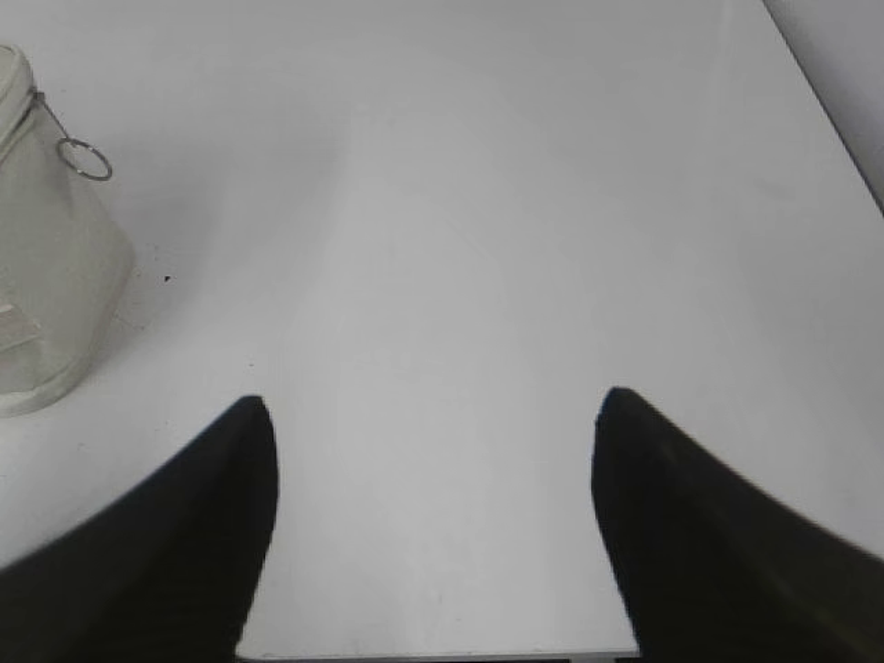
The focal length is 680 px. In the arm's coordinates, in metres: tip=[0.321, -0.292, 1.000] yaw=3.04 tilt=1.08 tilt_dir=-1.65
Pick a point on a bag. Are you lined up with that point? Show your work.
Bag: pixel (49, 264)
Where the gripper would land if lowered vertically: below the image
Offset right in the image ≈ -0.189 m
Offset up in the image ≈ 0.165 m
Image right, in the arm's axes = (cos(yaw), sin(yaw)) = (cos(3.04), sin(3.04)) = (-0.995, 0.101)
Image up, in the arm's axes = (-sin(yaw), cos(yaw)) = (-0.101, -0.995)
Move = offset right × image right + offset up × image up = -0.189 × (-0.995, 0.101) + 0.165 × (-0.101, -0.995) = (0.171, -0.183) m
New position = tip + move = (0.321, -0.292) + (0.171, -0.183) = (0.492, -0.475) m
Distance to move = √(0.171² + (-0.183)²) = 0.250 m
Lined up (within 0.02 m)? 0.250 ≥ 0.02, so no
